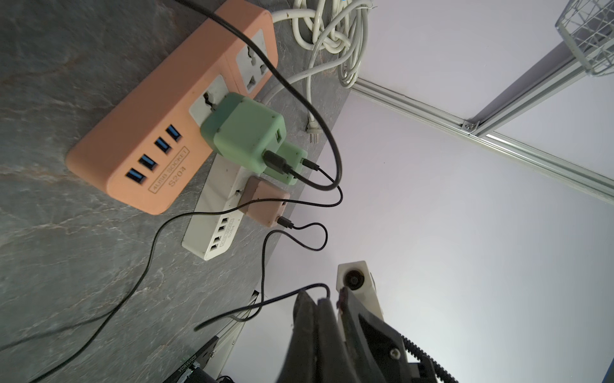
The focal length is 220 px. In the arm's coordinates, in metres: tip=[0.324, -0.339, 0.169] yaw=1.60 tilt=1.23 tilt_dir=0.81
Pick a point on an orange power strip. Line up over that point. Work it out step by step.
Orange power strip: pixel (144, 152)
Where the gripper would land: (110, 192)
Gap right in the picture ≈ 0.026 m
Gap up in the picture ≈ 0.000 m
Picture right, in the arm's axes = (cos(yaw), sin(yaw)) = (cos(1.60), sin(1.60)) = (-0.029, 1.000)
Picture up, in the arm's axes = (-sin(yaw), cos(yaw)) = (-1.000, -0.029)
Move = gap right · picture right + gap up · picture up = 0.026 · (-0.029, 1.000) + 0.000 · (-1.000, -0.029) = (-0.001, 0.026) m
New position = tip + move = (0.324, -0.339) + (-0.001, 0.026) = (0.323, -0.313) m
Length of the move = √((-0.001)² + 0.026²) = 0.026 m
Lined up to begin with (within 0.02 m)? 0.026 ≥ 0.02, so no
